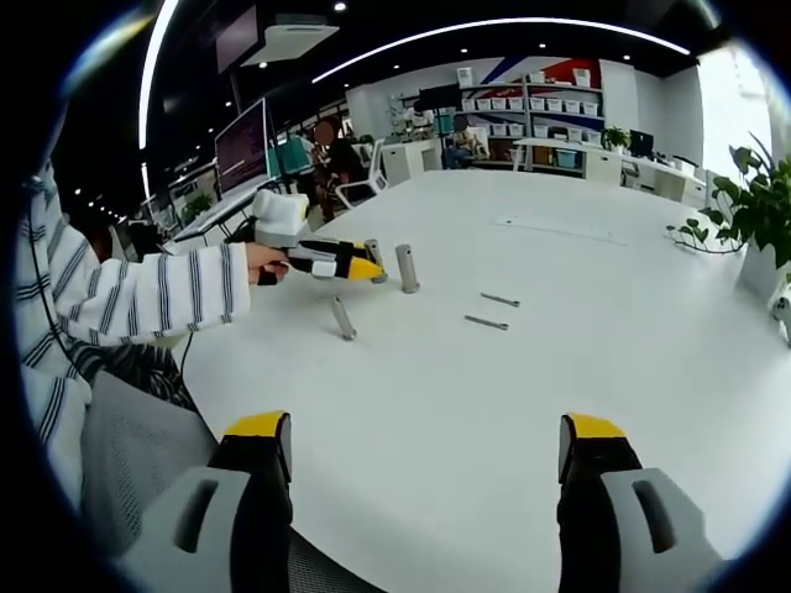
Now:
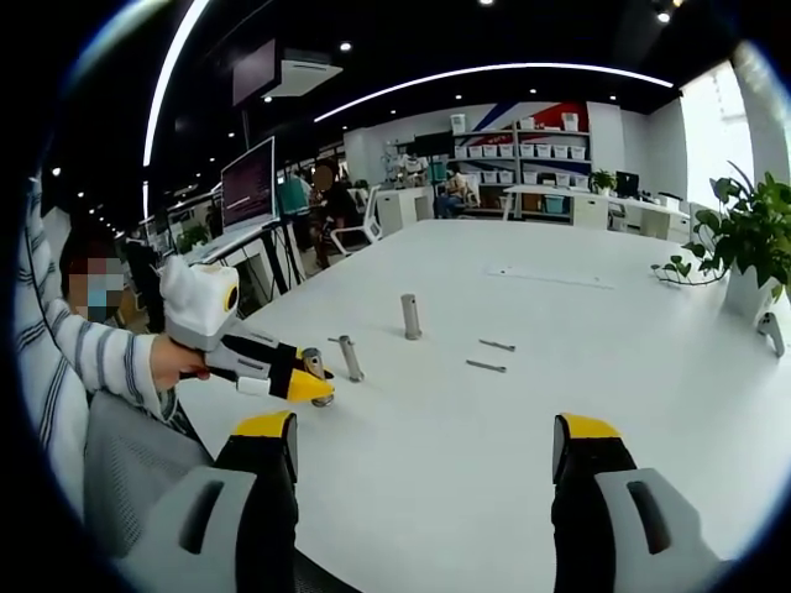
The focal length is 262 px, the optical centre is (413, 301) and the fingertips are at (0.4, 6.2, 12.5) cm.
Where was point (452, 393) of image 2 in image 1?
[448, 352]
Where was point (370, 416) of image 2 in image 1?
[363, 376]
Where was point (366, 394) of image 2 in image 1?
[359, 353]
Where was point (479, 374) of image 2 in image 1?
[479, 331]
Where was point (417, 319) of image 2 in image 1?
[413, 271]
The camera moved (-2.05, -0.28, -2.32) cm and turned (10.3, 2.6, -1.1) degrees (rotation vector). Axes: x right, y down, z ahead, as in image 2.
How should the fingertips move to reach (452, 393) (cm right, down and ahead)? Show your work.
Match in image 1: (448, 352)
Lens distortion: too large to triangulate
Estimated depth ≈ 27.5 cm
Right of the camera ≈ 4.3 cm
Down from the camera ≈ 10.2 cm
From the fingertips = (right, down, depth) - fingertips = (4.3, 10.2, 27.5) - (0.4, 6.2, 12.5) = (3.9, 4.0, 15.0) cm
Would the fingertips close on that exact spot? no
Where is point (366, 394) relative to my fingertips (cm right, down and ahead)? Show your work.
Match in image 1: (359, 353)
Lens distortion: small
With the camera's turn undone = (359, 353) rotated by (-10.3, -2.6, 1.1) degrees = (342, 404)
Disparity in x = 342 - 366 = -24 px
Pixels from centre = 342 - 413 = -71 px
Depth = (focal length · move right - pixels from centre · move ahead) / disparity = (262 · (-2.05) - (-71) · (-2.32)) / (-24) = (-537.1 - 164.72) / (-24) = -701.82 / (-24) = 29.2 cm
Right of the camera ≈ -5.6 cm
Down from the camera ≈ 11.0 cm
From the fingertips = (right, down, depth) - fingertips = (-5.6, 11.0, 29.2) - (0.4, 6.2, 12.5) = (-6.0, 4.8, 16.7) cm
Would the fingertips close on that exact spot? no
